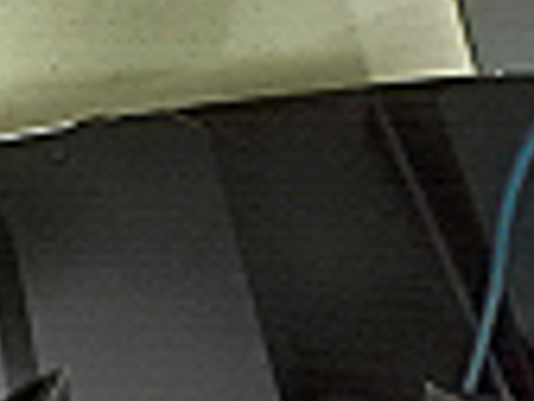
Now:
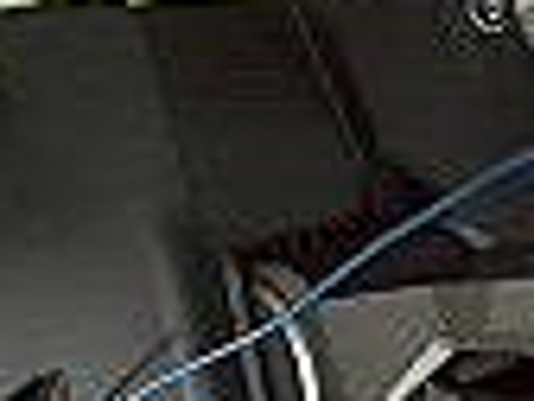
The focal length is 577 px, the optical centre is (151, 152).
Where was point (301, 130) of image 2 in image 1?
[408, 297]
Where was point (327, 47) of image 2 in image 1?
[437, 181]
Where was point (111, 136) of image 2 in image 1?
[176, 342]
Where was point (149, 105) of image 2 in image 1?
[228, 288]
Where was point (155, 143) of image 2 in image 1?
[239, 349]
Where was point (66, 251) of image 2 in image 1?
out of view
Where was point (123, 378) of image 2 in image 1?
out of view
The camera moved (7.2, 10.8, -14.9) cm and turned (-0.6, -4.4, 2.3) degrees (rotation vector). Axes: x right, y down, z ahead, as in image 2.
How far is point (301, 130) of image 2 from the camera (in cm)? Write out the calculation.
In image 1: (408, 297)
Lens distortion: small
With the camera's turn undone = (408, 297) rotated by (0.6, 4.4, -2.3) degrees = (468, 284)
Parallax in x = 468 - 301 = 167 px
Pixels from centre = 468 - 151 = 317 px
Depth = (focal length * move right - pixels from centre * move ahead) / parallax = (577 * 7.2 - 317 * (-14.9)) / 167 = (4154.4 - (-4723.3)) / 167 = 8877.7 / 167 = 53.2 cm
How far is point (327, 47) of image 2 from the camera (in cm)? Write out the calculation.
In image 1: (437, 181)
Lens distortion: small
With the camera's turn undone = (437, 181) rotated by (0.6, 4.4, -2.3) degrees = (495, 163)
Parallax in x = 495 - 327 = 168 px
Pixels from centre = 495 - 151 = 344 px
Depth = (focal length * move right - pixels from centre * move ahead) / parallax = (577 * 7.2 - 344 * (-14.9)) / 168 = (4154.4 - (-5125.6)) / 168 = 9280 / 168 = 55.2 cm
